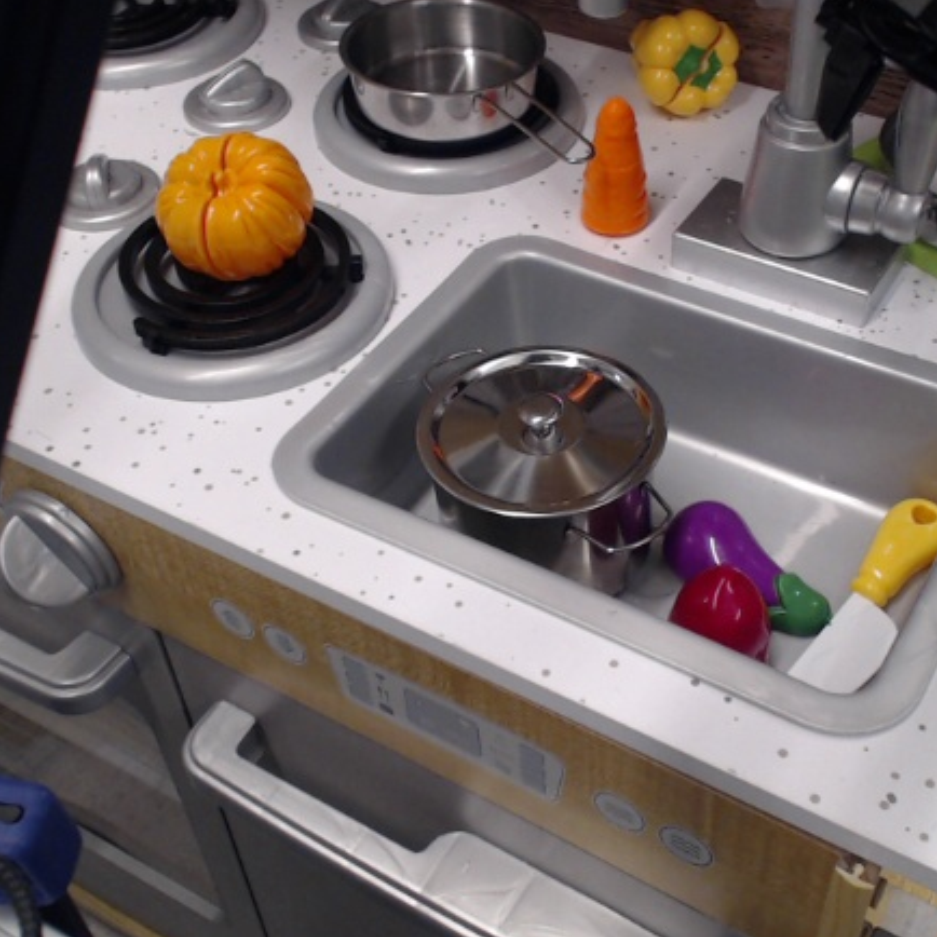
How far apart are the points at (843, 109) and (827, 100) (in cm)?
0.6
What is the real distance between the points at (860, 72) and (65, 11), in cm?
36.0
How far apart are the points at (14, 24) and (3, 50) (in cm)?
0.3
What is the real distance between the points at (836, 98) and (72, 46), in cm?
37.1
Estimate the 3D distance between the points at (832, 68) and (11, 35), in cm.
36.8
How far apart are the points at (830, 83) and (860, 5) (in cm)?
3.2
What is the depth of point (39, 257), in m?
0.16
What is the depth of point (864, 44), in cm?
45.1
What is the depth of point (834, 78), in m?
0.47
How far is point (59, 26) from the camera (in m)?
0.15
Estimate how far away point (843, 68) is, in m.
0.46
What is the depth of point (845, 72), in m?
0.46
